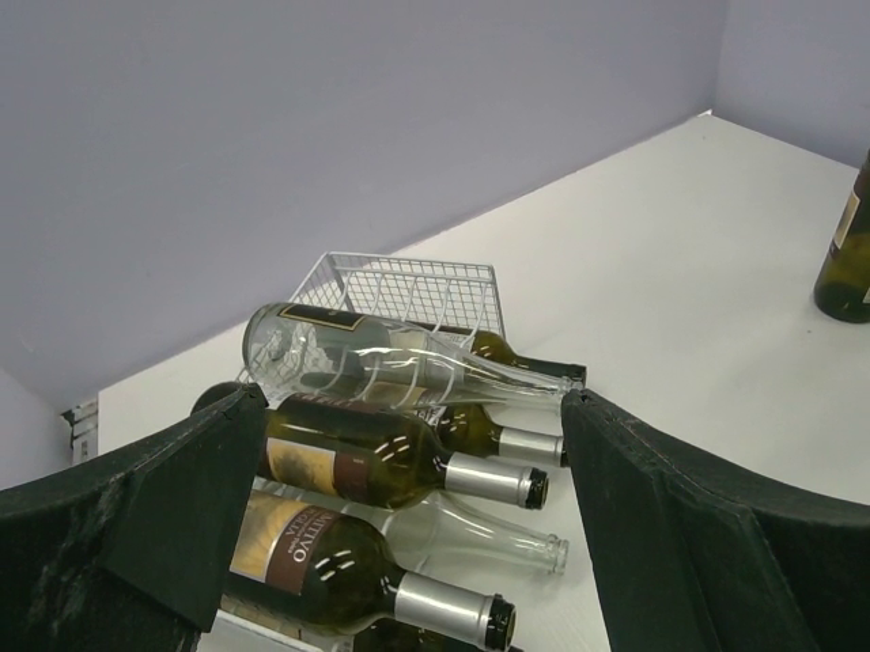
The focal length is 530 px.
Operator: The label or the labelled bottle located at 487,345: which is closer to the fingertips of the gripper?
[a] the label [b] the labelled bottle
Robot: [a]
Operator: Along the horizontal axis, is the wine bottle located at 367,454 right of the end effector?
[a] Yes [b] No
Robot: [b]
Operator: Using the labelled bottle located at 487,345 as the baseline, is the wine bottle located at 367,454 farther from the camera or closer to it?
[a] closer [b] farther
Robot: [a]
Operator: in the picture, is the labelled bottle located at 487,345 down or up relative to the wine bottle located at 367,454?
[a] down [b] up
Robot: [b]
